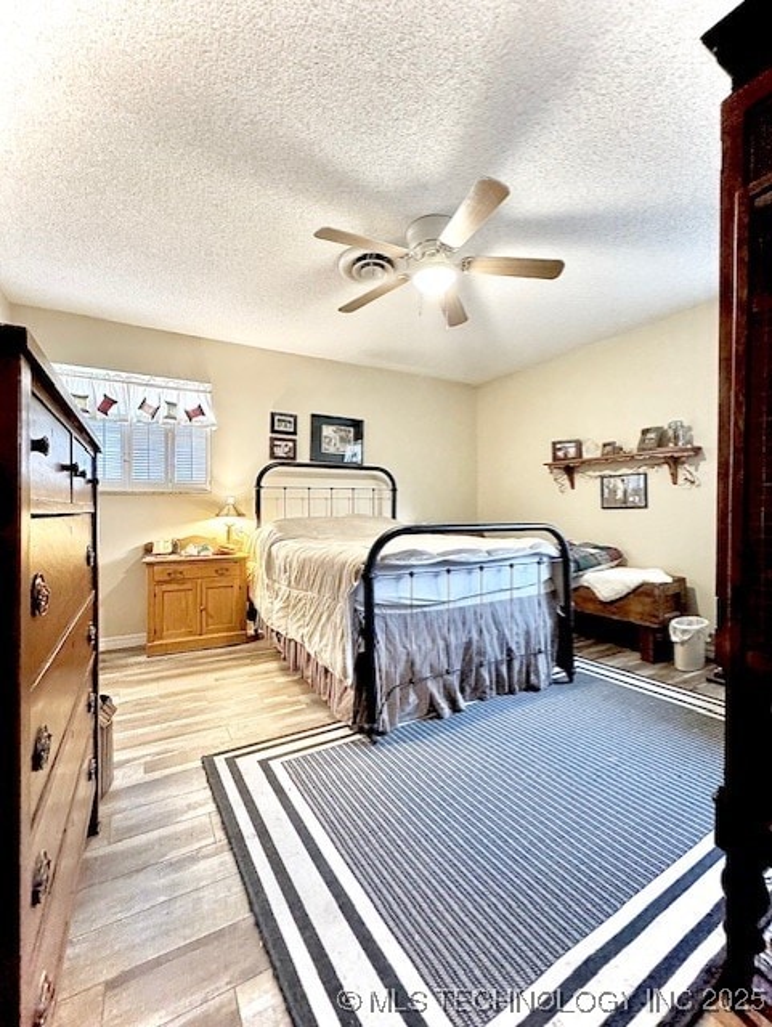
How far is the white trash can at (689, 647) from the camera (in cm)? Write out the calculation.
Opposite edges: (689, 615), (689, 672)
Physical size ~ 41.3 cm
Size in the image = 672 - 615 = 57 px
Focal length ~ 450 px
Depth = focal length * physical size / size in the image = 450 * 41.3 / 57 = 326.1 cm
